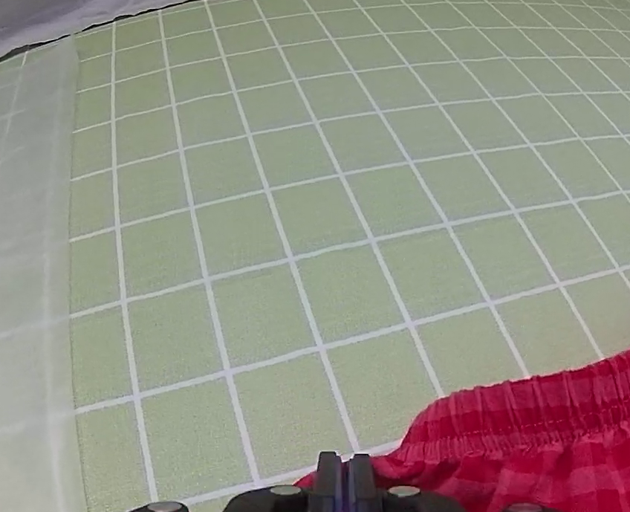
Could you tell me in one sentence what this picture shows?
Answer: A red checked piece of clothing with a gathered, elastic-looking edge lies on a pale green cloth with a white grid pattern, with dark gripper fingers visible at the bottom.
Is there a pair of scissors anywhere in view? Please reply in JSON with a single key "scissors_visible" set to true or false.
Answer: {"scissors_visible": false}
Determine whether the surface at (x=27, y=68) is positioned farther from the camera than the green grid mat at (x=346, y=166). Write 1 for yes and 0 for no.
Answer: 1
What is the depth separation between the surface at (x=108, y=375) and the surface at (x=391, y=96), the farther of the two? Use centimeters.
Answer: The surface at (x=391, y=96) is 11.6 centimeters farther back.
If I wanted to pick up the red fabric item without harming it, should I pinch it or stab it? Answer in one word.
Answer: Pinch
